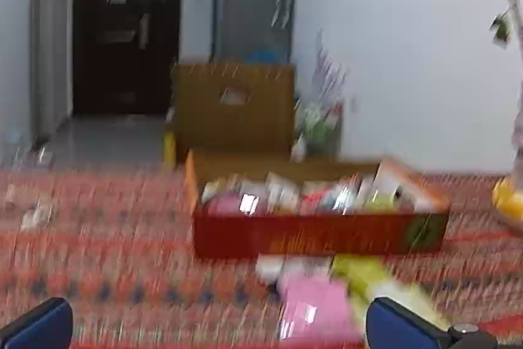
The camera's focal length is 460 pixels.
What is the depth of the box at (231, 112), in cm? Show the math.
Actual size ≈ 38.2 cm
Opposite edges: (173, 112), (293, 112)
Size in pixels = 293 − 173 = 120 px
Depth = focal length × actual size ÷ size in pixels = 460 × 38.2 ÷ 120 = 146.4 cm
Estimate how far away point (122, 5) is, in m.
4.57
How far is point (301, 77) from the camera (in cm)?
296.0
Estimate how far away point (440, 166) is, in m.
1.42
